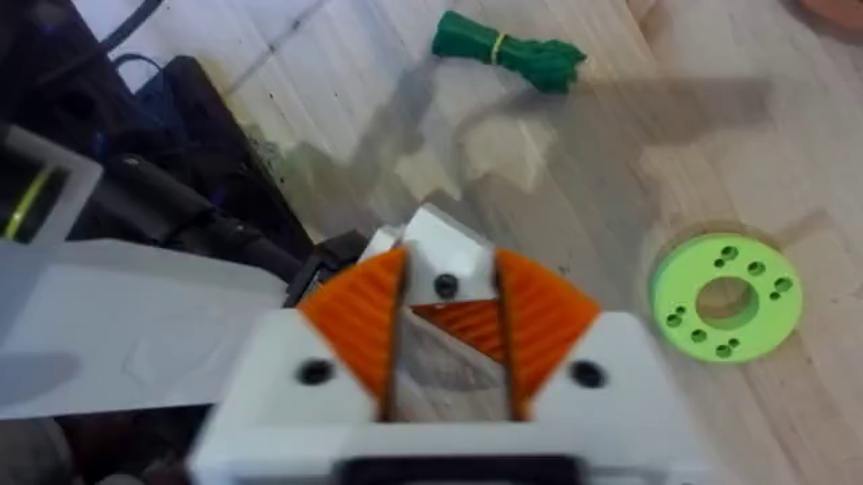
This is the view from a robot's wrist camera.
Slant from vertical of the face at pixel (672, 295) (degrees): 88
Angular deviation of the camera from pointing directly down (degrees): 22
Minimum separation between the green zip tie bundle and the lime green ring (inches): 5.0
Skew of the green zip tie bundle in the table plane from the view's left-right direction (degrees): 18
